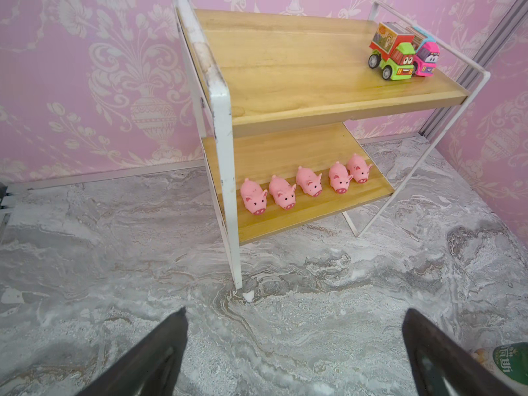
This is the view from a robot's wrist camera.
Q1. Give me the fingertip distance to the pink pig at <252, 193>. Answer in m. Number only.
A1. 0.223

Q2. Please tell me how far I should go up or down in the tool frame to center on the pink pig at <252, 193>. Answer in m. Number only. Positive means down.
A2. 0.048

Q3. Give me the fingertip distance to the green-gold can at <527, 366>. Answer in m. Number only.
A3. 0.442

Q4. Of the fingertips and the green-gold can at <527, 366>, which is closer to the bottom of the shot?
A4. the green-gold can at <527, 366>

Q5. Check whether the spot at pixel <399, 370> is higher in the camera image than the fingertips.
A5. no

